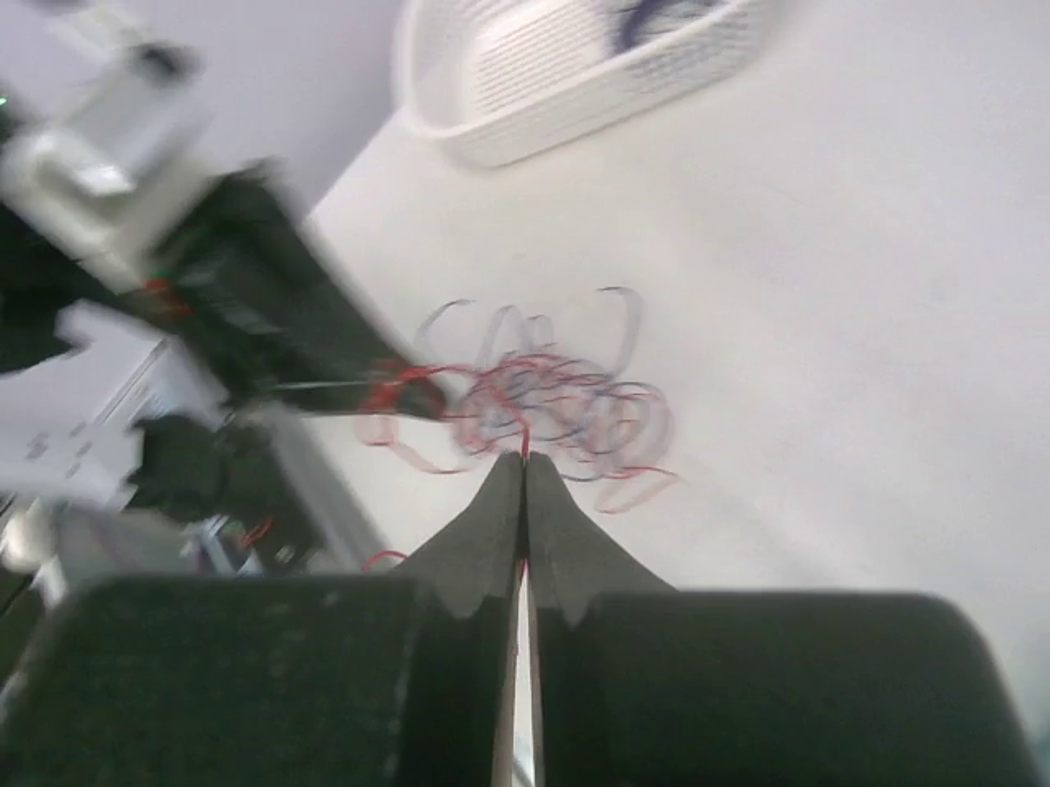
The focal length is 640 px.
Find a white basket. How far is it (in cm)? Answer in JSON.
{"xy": [501, 81], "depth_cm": 68.4}
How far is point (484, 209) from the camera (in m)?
0.64
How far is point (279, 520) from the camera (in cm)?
62.1
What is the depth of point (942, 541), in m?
0.39
